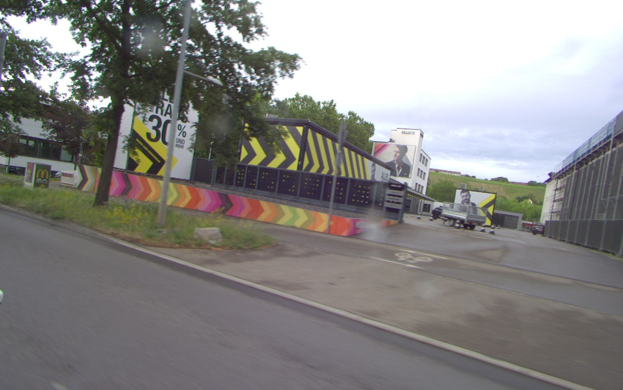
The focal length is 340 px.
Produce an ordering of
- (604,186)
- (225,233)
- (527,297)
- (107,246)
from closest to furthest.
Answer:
(527,297), (107,246), (225,233), (604,186)

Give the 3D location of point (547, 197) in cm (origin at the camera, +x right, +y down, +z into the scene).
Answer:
(5196, 66, 7296)

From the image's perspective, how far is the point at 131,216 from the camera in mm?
10051

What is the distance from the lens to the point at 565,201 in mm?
49303

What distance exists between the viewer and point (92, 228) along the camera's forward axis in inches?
360

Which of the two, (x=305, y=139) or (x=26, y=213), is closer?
(x=26, y=213)

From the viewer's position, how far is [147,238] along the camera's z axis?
27.9 feet

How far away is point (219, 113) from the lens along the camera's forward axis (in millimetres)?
11773

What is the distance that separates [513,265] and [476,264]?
1301mm

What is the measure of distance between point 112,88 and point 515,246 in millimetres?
16591

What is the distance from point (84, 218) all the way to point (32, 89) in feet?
52.0

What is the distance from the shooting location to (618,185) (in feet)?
96.1

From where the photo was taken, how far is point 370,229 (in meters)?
14.4

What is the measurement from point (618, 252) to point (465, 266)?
1516 centimetres

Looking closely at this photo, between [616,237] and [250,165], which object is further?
[250,165]

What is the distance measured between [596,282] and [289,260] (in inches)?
326

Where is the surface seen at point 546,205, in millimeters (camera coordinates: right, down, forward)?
(52157, 2311, 73418)

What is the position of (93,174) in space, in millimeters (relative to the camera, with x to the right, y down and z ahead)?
(-14451, -1325, 22657)

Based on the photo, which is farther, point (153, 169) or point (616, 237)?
point (153, 169)

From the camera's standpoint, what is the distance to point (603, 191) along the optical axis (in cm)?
3138

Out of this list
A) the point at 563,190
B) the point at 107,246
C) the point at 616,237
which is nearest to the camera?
the point at 107,246

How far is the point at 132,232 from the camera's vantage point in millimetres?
8974

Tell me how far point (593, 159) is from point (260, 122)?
4690 cm
